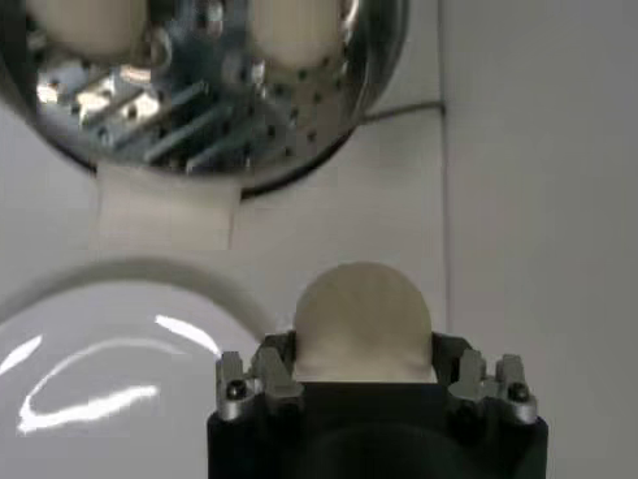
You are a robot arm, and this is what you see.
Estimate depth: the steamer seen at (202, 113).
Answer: Estimated at 33.8 centimeters.
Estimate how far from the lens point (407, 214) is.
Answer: It's roughly 52.1 centimeters from the lens.
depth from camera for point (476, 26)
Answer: Point (476, 26) sits about 48.8 centimeters away.
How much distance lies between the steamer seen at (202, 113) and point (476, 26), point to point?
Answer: Roughly 34.9 centimeters in a straight line.
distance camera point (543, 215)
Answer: The camera is 37.5 centimeters from point (543, 215).
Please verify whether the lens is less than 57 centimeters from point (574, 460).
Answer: Yes
